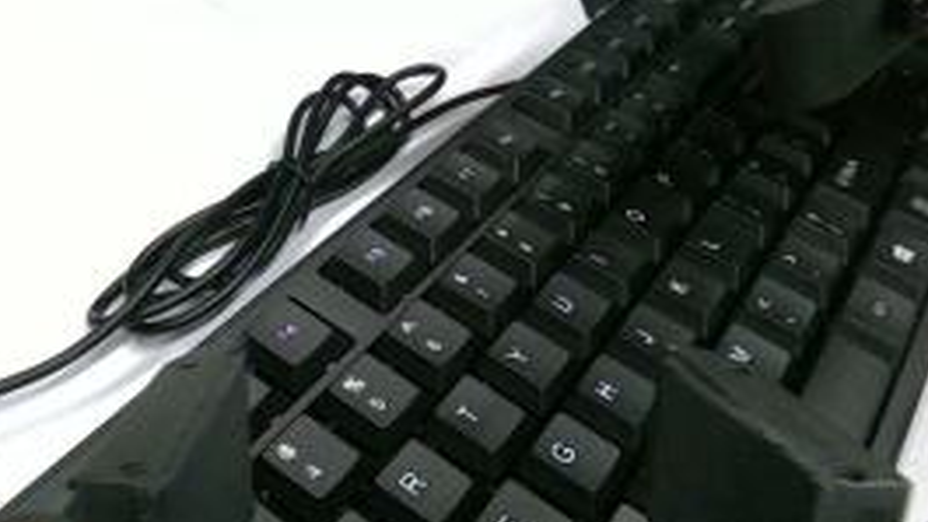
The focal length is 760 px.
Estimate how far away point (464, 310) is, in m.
0.167
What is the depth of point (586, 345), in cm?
16.5
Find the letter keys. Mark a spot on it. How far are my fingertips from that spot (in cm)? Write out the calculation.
Where the fingertips would meet: at (450, 400), depth ≈ 11.4 cm
Letter keys: at (467, 457), depth ≈ 14.6 cm
Ahead = object depth − fingertip depth = 14.6 − 11.4 = 3.2 cm
Right of the fingertips ≈ 0.6 cm
Down from the fingertips ≈ 1.3 cm
Straight-line distance = √(ahead² + right² + down²) = √(3.2² + 0.6² + 1.3²) = 3.5 cm
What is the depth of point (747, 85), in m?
0.230
